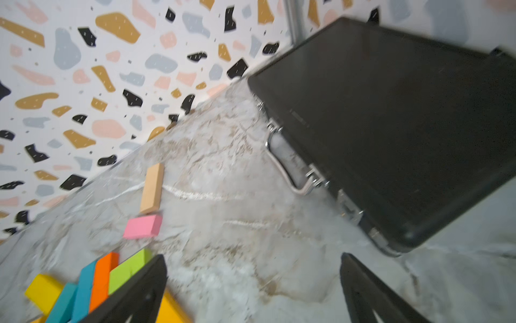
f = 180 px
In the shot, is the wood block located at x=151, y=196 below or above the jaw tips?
above
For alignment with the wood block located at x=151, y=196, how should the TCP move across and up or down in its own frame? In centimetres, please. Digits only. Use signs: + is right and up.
[-18.2, -10.7]
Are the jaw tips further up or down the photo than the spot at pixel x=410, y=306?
up
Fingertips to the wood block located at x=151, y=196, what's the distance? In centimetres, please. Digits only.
28.6
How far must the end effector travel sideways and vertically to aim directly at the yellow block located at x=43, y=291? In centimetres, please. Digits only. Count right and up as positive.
[-33.9, -21.7]
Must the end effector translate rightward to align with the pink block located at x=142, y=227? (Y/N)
N
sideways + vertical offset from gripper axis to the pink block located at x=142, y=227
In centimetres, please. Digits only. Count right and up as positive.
[-17.9, -12.8]
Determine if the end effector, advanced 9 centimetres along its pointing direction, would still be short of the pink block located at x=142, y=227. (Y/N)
Y
